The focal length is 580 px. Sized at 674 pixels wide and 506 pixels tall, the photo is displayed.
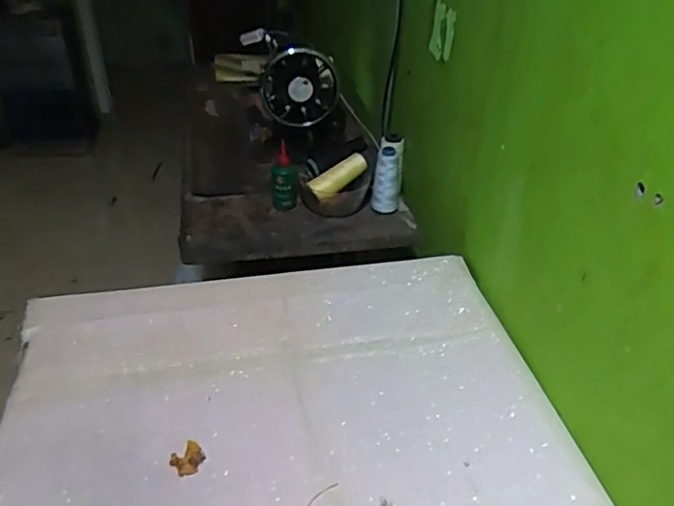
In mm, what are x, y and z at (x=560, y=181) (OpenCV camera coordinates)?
(241, -77, 616)

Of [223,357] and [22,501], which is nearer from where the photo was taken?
[22,501]

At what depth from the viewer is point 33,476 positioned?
587mm

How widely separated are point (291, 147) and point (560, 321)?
611 millimetres

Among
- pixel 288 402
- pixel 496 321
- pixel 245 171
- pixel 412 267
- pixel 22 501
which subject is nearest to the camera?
pixel 22 501

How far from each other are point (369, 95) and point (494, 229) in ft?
2.099

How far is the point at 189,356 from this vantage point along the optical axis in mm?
726

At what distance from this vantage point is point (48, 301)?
31.38 inches

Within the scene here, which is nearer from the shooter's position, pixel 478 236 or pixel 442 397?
pixel 442 397

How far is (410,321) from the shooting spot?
769mm

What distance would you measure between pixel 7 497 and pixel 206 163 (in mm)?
743

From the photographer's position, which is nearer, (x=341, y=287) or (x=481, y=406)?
(x=481, y=406)

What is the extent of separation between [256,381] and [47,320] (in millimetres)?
292

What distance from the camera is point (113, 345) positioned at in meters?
0.733

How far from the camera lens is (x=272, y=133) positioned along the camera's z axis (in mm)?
1088

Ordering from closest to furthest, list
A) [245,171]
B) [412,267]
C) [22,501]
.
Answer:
1. [22,501]
2. [412,267]
3. [245,171]

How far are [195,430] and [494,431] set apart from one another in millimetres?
329

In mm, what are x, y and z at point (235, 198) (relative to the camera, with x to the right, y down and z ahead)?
(-178, -95, 1020)

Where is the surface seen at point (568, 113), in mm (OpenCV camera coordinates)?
(238, -143, 589)

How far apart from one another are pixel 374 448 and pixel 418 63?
70.7 cm

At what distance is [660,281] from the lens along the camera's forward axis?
1.571 feet

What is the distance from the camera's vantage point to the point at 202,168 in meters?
1.194

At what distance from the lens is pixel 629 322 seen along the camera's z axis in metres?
0.520
